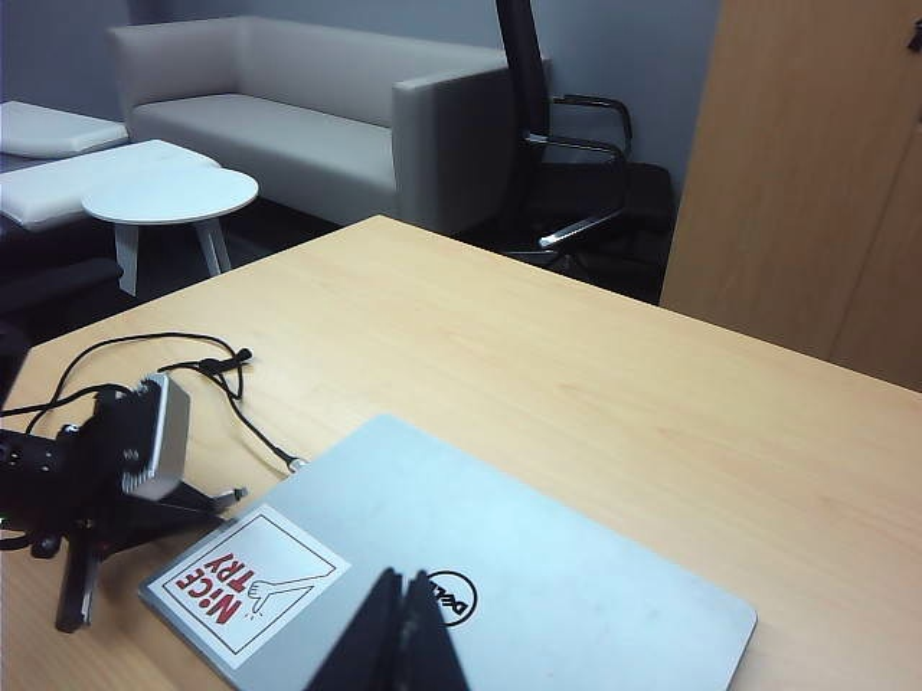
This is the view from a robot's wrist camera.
Question: Figure out whether the white sticker lies left or right of the hand. Tell me briefly.
Answer: Going by the photo, left.

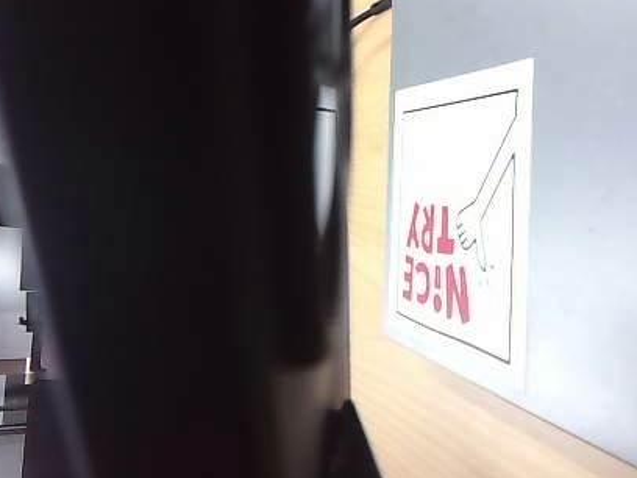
Question: Figure out whether the white sticker lies left or right of the hand. Tell me briefly.
Answer: Going by the photo, right.

